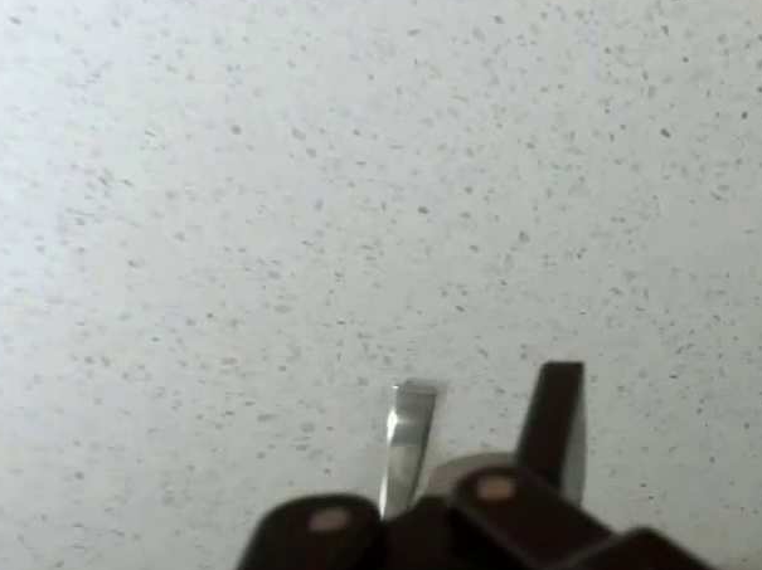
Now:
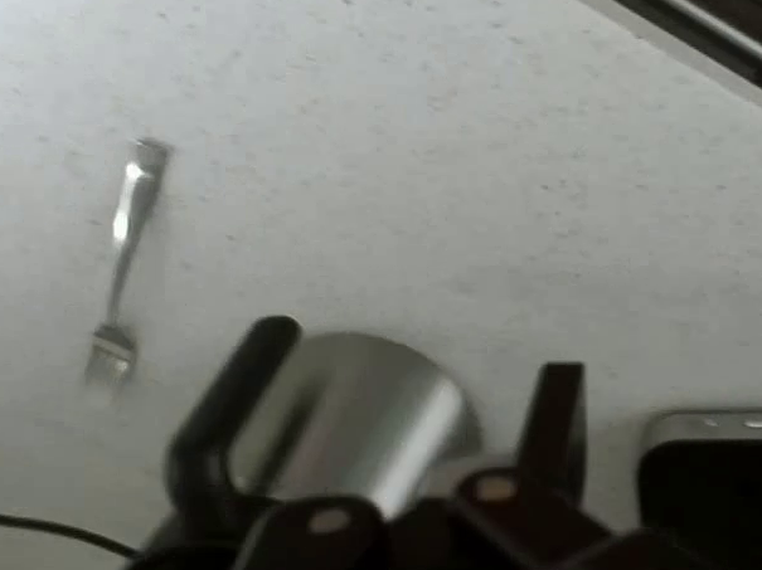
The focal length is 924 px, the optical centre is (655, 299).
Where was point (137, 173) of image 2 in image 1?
[399, 420]
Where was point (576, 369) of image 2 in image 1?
on the gripper
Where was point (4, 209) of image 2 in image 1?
[211, 528]
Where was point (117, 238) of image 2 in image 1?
hidden
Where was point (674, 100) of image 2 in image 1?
out of view
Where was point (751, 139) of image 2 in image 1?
out of view
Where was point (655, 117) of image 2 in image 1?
out of view
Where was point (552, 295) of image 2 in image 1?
out of view
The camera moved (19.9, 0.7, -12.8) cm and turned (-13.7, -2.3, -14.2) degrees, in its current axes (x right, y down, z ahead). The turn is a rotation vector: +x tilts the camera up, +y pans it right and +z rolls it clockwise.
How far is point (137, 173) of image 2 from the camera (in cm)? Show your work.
Match in image 1: (399, 420)
Lens distortion: small
Without the rotation = (399, 420) rotated by (13.7, 2.3, 14.2) degrees = (443, 138)
Disparity in x = 443 - 137 = 306 px
Pixels from centre = 443 - 655 = -212 px
Depth = (focal length * move right - pixels from centre * move ahead) / disparity = (924 * 19.9 - (-212) * (-12.8)) / 306 = (18387.6 - 2713.6) / 306 = 15674 / 306 = 51.2 cm
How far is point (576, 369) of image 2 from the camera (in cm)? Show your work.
Match in image 1: it moves with the camera, so can't triangulate
Estimated depth ~ 15.1 cm
